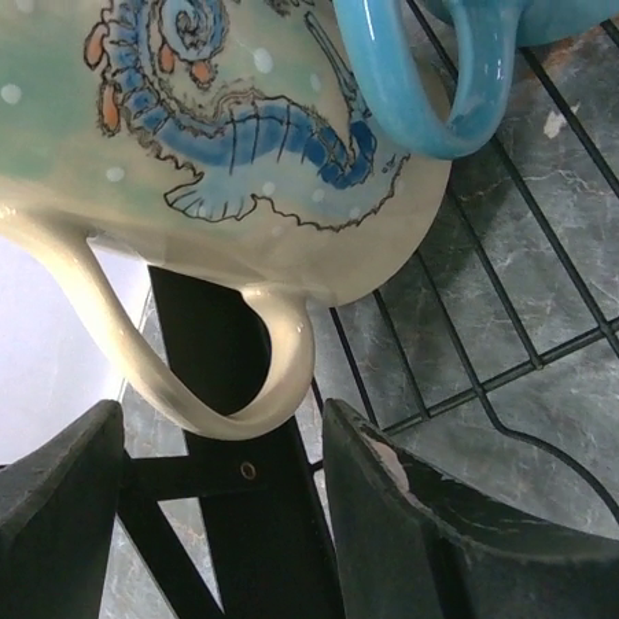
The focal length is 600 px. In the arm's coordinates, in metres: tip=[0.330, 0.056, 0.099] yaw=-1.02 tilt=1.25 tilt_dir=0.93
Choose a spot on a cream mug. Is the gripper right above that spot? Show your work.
Cream mug: pixel (179, 117)
Going straight down, the gripper lands at: (406, 416)
Gap right in the image ~ 0.025 m (measured parallel to the ground, though from here the point appears left of the landing spot)
Gap up in the image ~ 0.055 m
Image right, in the arm's axes = (cos(yaw), sin(yaw)) = (cos(-1.02), sin(-1.02)) = (0.523, -0.852)
Image up, in the arm's axes = (-sin(yaw), cos(yaw)) = (0.852, 0.523)
Move = gap right * image right + gap up * image up = 0.025 * (0.523, -0.852) + 0.055 * (0.852, 0.523) = (0.060, 0.007) m
Goal = tip + move = (0.330, 0.056) + (0.060, 0.007) = (0.390, 0.063) m
Length of the move = sqrt(0.060**2 + 0.007**2) = 0.060 m
Lined up (within 0.02 m)? 0.060 >= 0.02, so no
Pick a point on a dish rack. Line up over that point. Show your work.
Dish rack: pixel (522, 339)
Going straight down, the gripper lands at: (406, 416)
Gap right in the image ~ 0.042 m
Gap up in the image ~ 0.021 m
Image right, in the arm's axes = (cos(yaw), sin(yaw)) = (cos(-1.02), sin(-1.02)) = (0.523, -0.852)
Image up, in the arm's axes = (-sin(yaw), cos(yaw)) = (0.852, 0.523)
Move = gap right * image right + gap up * image up = 0.042 * (0.523, -0.852) + 0.021 * (0.852, 0.523) = (0.040, -0.025) m
Goal = tip + move = (0.330, 0.056) + (0.040, -0.025) = (0.370, 0.031) m
Length of the move = sqrt(0.040**2 + (-0.025)**2) = 0.047 m
Lined up before the move (within 0.02 m)? 0.047 >= 0.02, so no
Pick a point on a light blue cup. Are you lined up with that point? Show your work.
Light blue cup: pixel (497, 26)
Going straight down, the gripper lands at: (406, 416)
Gap right in the image ~ 0.064 m
Gap up in the image ~ 0.089 m
Image right, in the arm's axes = (cos(yaw), sin(yaw)) = (cos(-1.02), sin(-1.02)) = (0.523, -0.852)
Image up, in the arm's axes = (-sin(yaw), cos(yaw)) = (0.852, 0.523)
Move = gap right * image right + gap up * image up = 0.064 * (0.523, -0.852) + 0.089 * (0.852, 0.523) = (0.109, -0.008) m
Goal = tip + move = (0.330, 0.056) + (0.109, -0.008) = (0.439, 0.048) m
Length of the move = sqrt(0.109**2 + (-0.008)**2) = 0.109 m
Lined up (within 0.02 m)? 0.109 >= 0.02, so no
